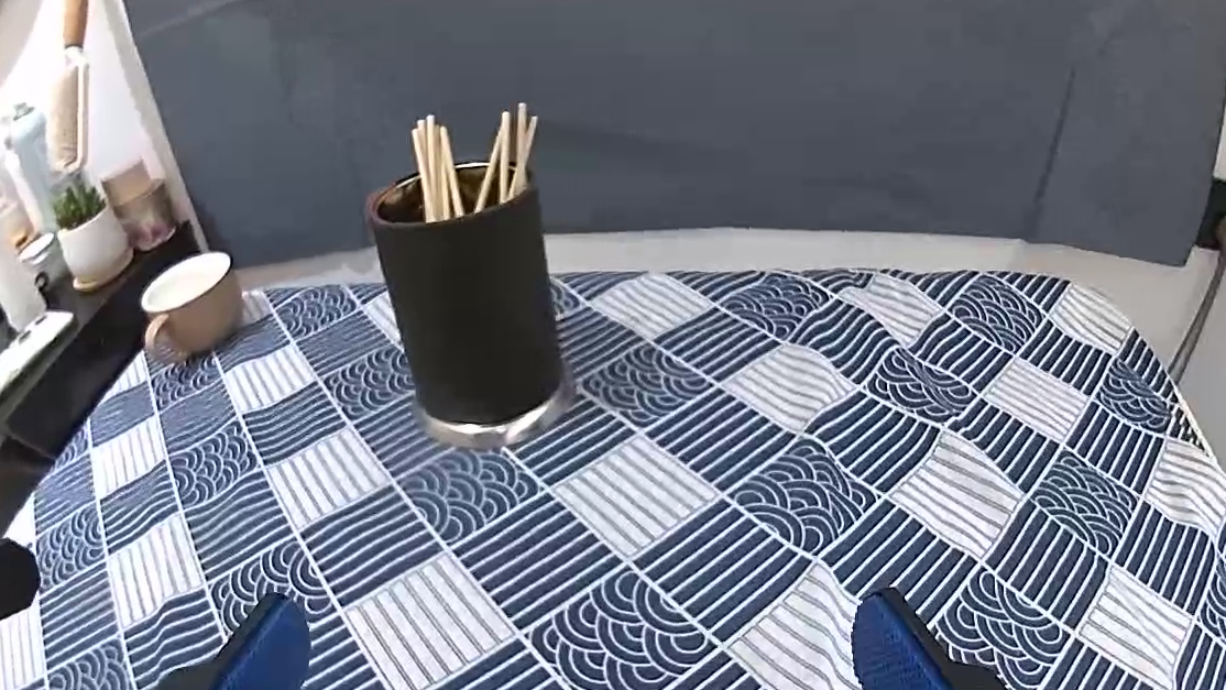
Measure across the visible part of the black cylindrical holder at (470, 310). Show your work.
Physical size ≈ 9.9 cm
Edge pixels: (396, 322), (551, 295)
Apparent size = √((551 − 396)² + (322 − 295)²) = 157 px
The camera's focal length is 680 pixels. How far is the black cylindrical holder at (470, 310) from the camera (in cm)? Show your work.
Distance from the camera = focal length × physical size ÷ apparent size = 680 × 9.9 ÷ 157 = 42.9 cm
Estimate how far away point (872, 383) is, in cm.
46.0
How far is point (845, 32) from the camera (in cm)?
48.1
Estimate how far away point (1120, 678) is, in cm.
25.9
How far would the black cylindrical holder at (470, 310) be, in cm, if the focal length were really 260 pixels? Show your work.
Distance from the camera = focal length × physical size ÷ apparent size = 260 × 9.9 ÷ 157 = 16.4 cm
